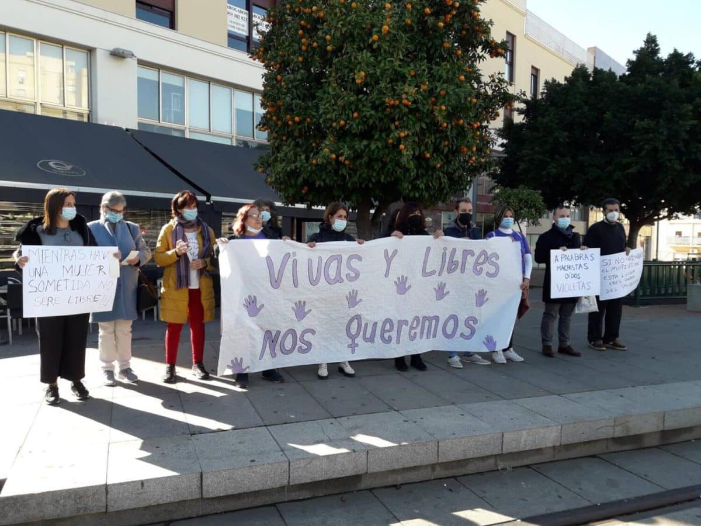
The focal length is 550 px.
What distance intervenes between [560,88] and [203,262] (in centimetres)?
1609

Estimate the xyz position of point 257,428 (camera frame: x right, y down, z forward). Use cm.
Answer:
(-73, 130, 430)

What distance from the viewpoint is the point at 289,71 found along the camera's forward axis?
7.98 metres

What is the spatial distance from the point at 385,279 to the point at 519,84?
77.1 ft

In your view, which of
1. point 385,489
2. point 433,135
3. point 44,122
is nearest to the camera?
point 385,489

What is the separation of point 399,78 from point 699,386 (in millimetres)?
4972

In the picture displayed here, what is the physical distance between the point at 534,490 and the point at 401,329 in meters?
2.34

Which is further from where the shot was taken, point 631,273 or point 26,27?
point 26,27

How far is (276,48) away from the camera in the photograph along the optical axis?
8062 mm

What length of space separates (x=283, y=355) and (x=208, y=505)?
6.77ft

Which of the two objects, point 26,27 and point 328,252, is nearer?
point 328,252

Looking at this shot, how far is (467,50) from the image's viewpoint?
8078 mm

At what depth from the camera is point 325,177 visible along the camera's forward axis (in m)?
7.45

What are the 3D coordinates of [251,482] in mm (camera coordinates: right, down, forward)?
(-656, 1453, 3611)

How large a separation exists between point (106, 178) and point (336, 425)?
24.6 feet

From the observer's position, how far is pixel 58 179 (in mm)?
9141

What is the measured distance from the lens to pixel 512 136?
18734mm

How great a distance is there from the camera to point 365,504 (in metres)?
3.74

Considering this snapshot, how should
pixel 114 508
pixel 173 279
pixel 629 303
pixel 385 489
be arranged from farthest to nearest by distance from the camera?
pixel 629 303
pixel 173 279
pixel 385 489
pixel 114 508

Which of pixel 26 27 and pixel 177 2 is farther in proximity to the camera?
pixel 177 2

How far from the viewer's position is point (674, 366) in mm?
6871

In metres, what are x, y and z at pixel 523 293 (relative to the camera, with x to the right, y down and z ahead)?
(2.09, 0.37, 6.59)

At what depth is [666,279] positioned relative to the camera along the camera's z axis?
43.4 feet
